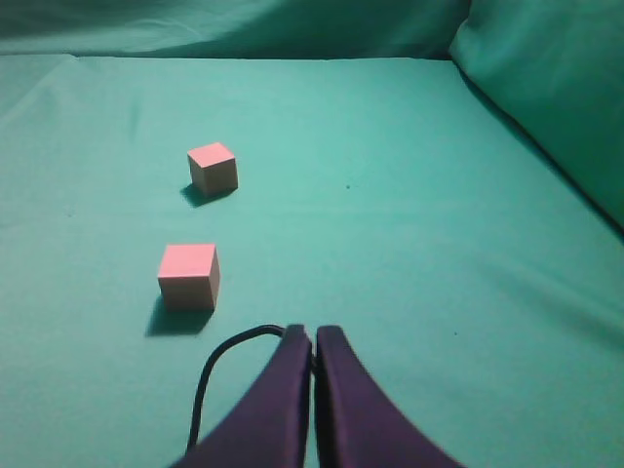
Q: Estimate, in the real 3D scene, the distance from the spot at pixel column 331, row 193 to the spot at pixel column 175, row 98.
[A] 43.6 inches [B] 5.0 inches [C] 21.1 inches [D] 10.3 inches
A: [D] 10.3 inches
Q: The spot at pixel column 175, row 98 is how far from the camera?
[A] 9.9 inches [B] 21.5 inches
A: [B] 21.5 inches
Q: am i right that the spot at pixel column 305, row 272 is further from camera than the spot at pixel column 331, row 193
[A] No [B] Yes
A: [A] No
